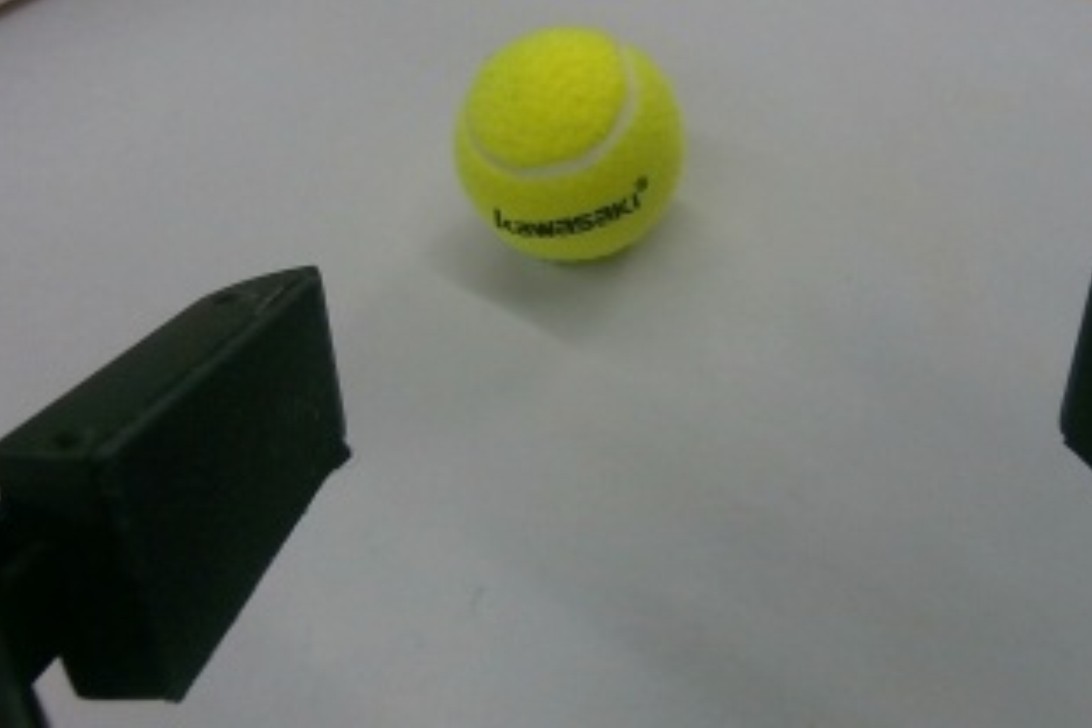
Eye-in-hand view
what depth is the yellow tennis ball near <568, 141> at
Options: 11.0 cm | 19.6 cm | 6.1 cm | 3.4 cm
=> 19.6 cm
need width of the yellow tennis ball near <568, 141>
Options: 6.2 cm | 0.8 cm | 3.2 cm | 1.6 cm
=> 6.2 cm
